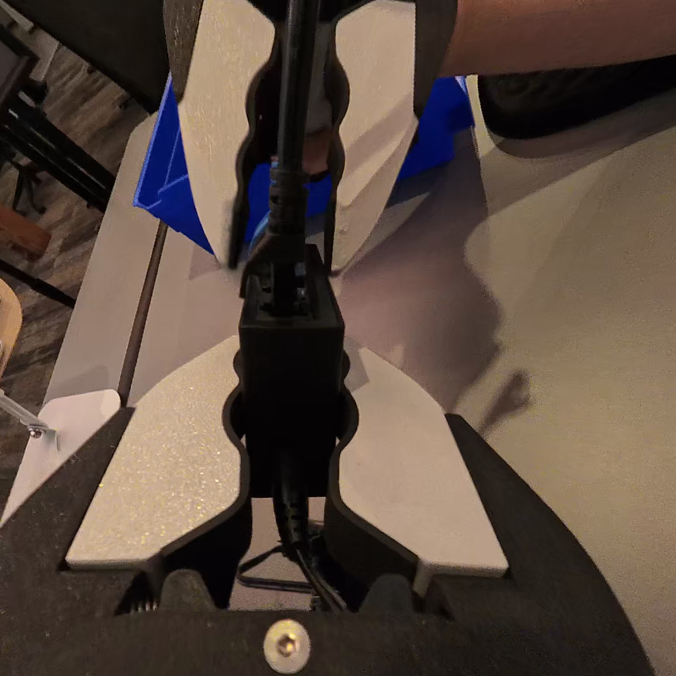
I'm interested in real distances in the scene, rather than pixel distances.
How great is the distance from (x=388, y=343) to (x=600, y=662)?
25.5 centimetres

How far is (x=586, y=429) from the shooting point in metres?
0.231

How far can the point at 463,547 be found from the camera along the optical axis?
0.066 m

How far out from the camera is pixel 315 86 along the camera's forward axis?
0.570ft

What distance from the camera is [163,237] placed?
1.743 feet

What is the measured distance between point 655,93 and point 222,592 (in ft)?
1.470

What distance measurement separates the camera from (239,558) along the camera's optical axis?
72mm

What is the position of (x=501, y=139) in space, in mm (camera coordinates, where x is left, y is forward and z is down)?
(-126, 349, -156)

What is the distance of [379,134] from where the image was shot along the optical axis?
13.3 centimetres

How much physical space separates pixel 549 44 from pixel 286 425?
0.283 meters

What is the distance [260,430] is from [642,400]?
22.0 cm

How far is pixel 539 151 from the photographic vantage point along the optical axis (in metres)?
0.327

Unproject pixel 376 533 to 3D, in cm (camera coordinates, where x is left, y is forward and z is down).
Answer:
(-0.6, 6.6, 3.3)

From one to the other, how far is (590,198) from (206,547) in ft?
1.052

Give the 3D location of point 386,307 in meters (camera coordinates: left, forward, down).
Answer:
(-0.035, 0.322, -0.022)

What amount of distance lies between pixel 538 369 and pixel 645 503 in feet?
0.273

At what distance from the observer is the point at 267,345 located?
8.7 cm

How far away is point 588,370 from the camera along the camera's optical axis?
245 mm
